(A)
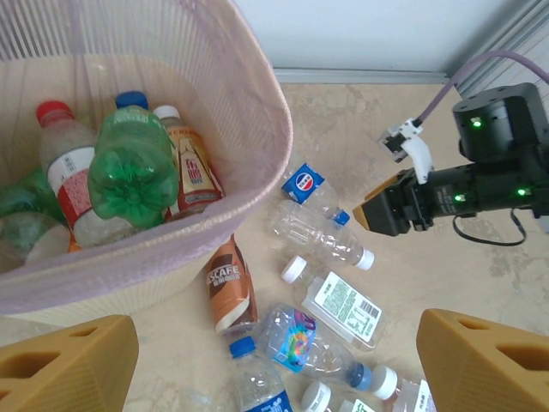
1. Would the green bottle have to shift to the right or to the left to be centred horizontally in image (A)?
right
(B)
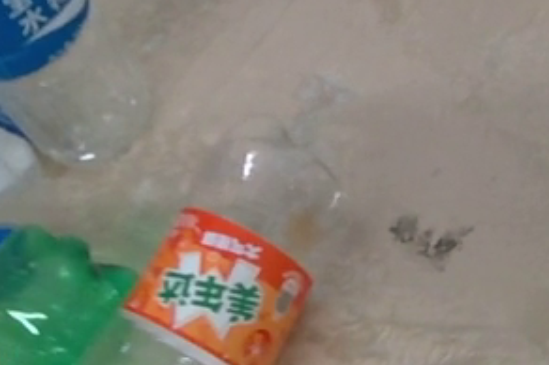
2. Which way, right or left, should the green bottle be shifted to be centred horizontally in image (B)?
right
